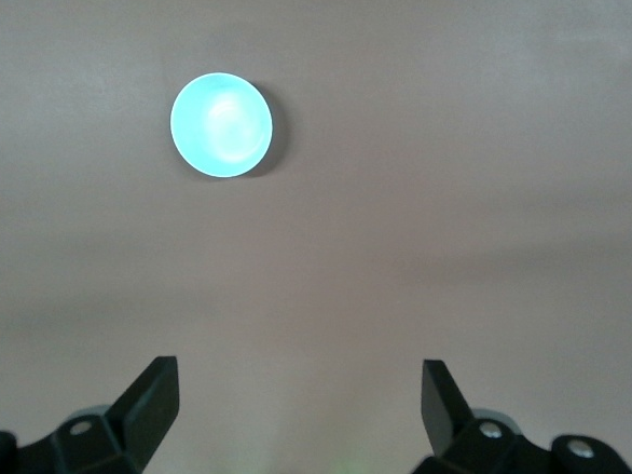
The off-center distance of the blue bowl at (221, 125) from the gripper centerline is 13 cm to the left.
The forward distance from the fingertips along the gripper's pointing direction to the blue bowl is 38 cm.
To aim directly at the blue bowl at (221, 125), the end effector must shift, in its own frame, up.
